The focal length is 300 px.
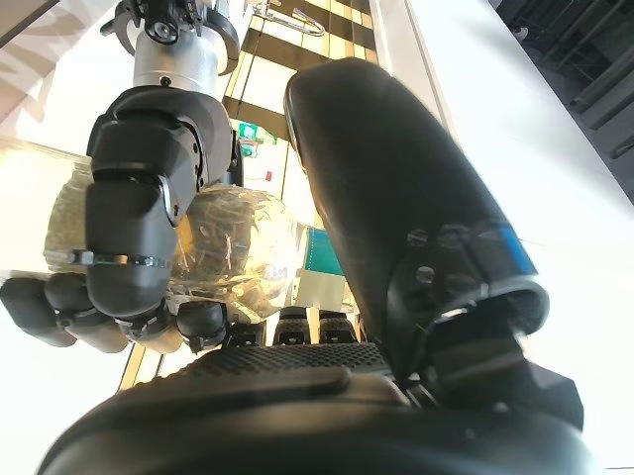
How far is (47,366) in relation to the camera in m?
0.325

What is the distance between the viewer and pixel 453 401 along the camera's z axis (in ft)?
0.170

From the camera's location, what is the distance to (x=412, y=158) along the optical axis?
0.205ft

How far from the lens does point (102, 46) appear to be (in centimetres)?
29.6

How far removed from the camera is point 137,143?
0.103m

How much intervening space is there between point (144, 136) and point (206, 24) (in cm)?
13.3

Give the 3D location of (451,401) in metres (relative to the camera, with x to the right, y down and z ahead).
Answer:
(0.024, 0.029, 0.052)

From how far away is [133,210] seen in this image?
0.095m

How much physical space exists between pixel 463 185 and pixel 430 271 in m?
0.019

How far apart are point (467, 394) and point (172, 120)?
4.87 inches

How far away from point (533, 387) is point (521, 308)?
0.043 ft

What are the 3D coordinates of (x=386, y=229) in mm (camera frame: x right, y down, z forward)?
(14, -1, 58)

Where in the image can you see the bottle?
[234, 247]

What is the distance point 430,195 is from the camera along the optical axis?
0.193 ft

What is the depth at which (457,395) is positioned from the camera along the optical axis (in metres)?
0.052
